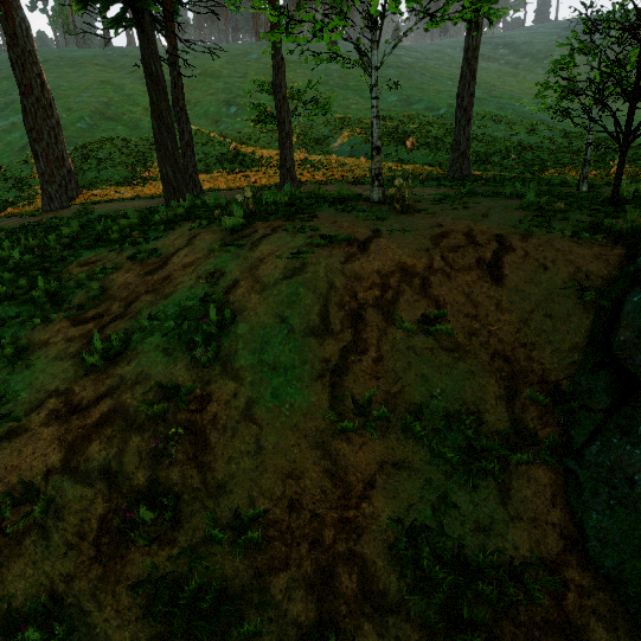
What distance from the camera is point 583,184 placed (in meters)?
13.4

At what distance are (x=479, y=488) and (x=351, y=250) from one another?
4.02 metres

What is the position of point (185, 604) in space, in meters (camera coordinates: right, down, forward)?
(-1.51, 3.16, 4.25)

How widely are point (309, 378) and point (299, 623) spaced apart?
9.07 ft

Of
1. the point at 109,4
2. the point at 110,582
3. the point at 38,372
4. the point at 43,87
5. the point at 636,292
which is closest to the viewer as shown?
the point at 110,582

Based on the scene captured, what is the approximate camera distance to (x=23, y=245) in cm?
1087

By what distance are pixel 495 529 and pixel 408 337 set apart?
2557 millimetres

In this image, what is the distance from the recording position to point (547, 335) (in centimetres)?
564

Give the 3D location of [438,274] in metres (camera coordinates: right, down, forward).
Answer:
(1.91, -0.76, 6.23)

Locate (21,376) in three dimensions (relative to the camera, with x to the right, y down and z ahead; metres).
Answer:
(-4.78, 0.89, 5.85)

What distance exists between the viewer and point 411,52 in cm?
7493

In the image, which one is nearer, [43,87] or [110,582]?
[110,582]

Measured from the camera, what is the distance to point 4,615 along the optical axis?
12.8 feet

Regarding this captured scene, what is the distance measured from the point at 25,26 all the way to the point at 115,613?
1015 inches

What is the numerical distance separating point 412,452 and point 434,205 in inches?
254

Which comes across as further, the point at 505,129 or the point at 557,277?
the point at 505,129

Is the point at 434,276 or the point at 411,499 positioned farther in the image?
the point at 434,276

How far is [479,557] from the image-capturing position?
15.0 ft

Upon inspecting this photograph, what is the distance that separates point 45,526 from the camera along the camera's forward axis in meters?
4.28

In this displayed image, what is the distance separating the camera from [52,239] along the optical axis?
10.5 m

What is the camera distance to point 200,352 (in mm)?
5235

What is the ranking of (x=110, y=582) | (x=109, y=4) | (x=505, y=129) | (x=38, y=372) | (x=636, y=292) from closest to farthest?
(x=110, y=582), (x=636, y=292), (x=38, y=372), (x=109, y=4), (x=505, y=129)

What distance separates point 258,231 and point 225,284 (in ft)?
6.49
